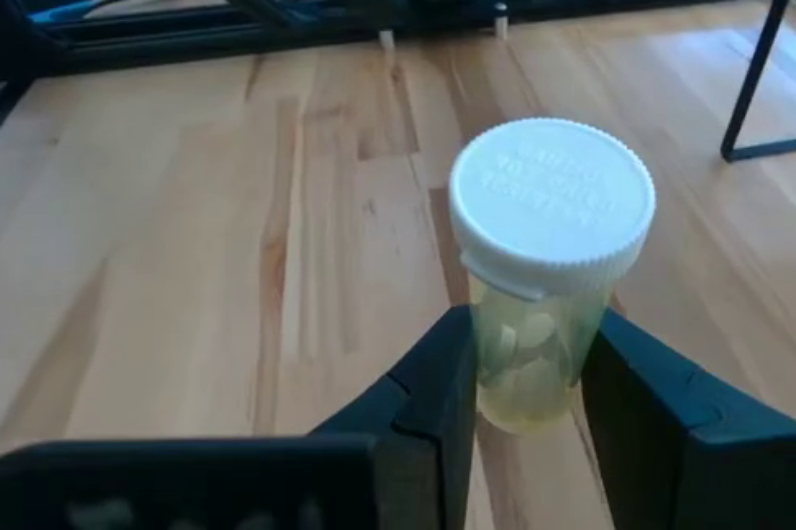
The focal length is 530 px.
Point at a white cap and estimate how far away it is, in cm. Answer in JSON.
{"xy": [552, 182], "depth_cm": 7.1}
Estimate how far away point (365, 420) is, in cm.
6.2
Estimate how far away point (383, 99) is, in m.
0.417
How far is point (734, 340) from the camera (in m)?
0.260
